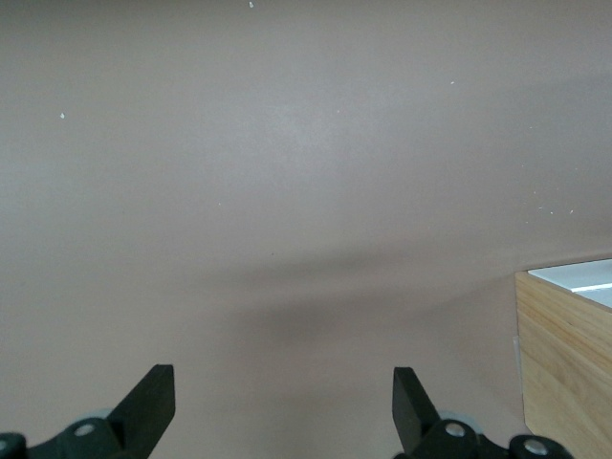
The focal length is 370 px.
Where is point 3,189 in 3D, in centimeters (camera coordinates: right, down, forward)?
(-46.3, -6.6, 55.7)

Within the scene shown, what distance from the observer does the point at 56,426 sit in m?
0.608

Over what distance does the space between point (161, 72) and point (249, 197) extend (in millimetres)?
218

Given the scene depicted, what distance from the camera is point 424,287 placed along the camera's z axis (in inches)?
22.26

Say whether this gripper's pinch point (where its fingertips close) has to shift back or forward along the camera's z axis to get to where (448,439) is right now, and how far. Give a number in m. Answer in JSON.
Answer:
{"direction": "back", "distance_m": 0.065}

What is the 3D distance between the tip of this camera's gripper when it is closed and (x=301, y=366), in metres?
0.447

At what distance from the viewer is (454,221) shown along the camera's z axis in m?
0.551

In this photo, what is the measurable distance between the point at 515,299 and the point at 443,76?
35.2 cm

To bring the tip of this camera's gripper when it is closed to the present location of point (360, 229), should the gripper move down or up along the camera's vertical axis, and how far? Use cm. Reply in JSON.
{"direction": "up", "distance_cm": 6.9}

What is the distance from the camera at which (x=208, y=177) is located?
1.800ft

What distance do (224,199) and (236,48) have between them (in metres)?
0.216

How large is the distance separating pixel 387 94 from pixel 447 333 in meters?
0.372

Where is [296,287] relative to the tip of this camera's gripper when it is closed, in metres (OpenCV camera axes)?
(-0.008, 0.020, 0.405)

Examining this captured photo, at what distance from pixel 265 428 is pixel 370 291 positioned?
286 millimetres

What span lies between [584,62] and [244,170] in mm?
505

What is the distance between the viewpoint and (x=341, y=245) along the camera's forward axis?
1.834 feet

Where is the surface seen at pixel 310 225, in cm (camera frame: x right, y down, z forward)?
(0.2, -1.3, 55.6)

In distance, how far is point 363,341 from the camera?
1.899 ft

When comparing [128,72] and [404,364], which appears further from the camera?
[404,364]

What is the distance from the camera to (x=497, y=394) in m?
0.587

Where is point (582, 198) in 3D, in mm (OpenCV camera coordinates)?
(404, -52, 542)

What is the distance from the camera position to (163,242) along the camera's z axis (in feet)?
1.848

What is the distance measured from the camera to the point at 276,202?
552 millimetres
